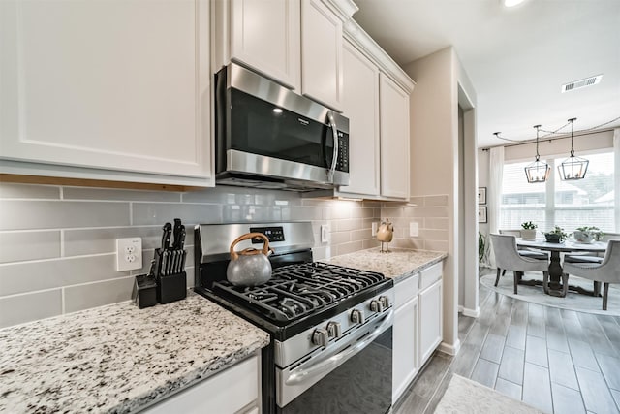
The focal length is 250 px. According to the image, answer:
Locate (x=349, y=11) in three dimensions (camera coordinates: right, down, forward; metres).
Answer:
(0.23, -1.17, 1.50)

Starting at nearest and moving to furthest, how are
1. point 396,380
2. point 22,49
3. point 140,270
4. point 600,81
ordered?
1. point 22,49
2. point 140,270
3. point 396,380
4. point 600,81

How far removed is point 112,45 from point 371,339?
4.75ft

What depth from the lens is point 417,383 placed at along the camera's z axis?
1.79m

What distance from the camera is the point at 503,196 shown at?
5586mm

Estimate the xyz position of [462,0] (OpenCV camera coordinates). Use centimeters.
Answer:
(105, -142, 173)

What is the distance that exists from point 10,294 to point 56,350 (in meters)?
0.30

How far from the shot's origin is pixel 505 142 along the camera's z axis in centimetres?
533

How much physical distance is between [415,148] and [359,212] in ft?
2.69

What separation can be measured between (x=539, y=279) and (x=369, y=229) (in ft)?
14.2

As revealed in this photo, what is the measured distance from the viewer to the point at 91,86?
714mm

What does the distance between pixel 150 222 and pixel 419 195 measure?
84.0 inches

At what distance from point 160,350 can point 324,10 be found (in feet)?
5.54

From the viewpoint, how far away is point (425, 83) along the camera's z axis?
2.35m

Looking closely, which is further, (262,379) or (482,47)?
(482,47)

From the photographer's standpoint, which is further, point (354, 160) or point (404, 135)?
point (404, 135)

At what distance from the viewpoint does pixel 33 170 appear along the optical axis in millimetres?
641

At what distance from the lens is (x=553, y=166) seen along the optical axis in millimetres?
5016

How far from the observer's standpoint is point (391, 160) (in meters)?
2.09

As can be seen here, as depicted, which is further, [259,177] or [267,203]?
[267,203]

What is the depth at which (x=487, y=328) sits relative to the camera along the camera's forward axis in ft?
8.72

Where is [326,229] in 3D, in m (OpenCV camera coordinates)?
(0.13, 0.17, 1.89)

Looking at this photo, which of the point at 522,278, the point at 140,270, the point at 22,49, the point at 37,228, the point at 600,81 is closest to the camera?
the point at 22,49
